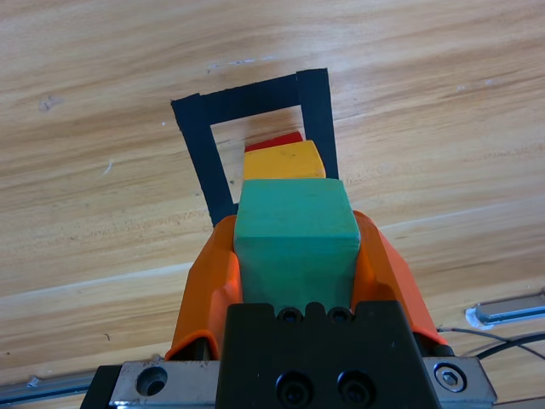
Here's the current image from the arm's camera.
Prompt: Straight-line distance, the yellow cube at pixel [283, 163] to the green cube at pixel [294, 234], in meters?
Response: 0.073 meters

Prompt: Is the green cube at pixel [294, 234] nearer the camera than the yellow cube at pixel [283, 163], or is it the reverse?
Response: the green cube

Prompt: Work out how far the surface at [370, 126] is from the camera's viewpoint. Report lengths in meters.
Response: 0.231 meters

